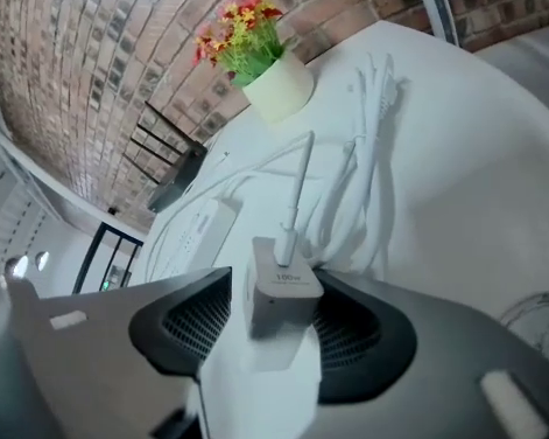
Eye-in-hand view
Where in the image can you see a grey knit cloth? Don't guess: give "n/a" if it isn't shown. n/a
